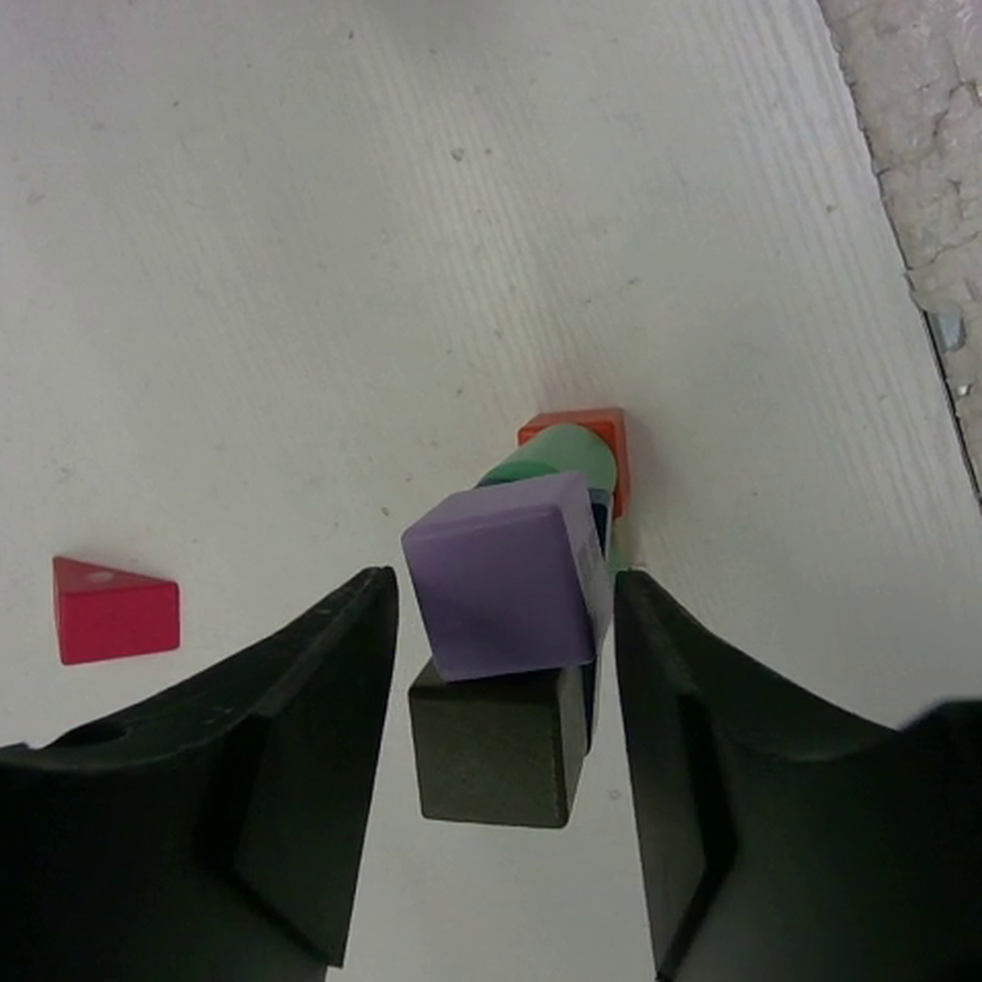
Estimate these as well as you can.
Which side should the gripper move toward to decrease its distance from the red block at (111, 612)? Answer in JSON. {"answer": "left"}
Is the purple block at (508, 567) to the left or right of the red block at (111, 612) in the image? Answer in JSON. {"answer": "right"}
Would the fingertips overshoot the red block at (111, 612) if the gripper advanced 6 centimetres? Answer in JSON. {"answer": false}
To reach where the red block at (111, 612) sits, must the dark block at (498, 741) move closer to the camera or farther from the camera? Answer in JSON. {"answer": "farther"}
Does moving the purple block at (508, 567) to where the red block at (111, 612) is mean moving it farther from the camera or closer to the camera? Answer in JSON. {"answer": "farther"}
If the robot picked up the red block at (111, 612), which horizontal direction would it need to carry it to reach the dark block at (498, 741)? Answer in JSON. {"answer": "right"}
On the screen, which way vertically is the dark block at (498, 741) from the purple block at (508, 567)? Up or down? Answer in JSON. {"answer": "down"}
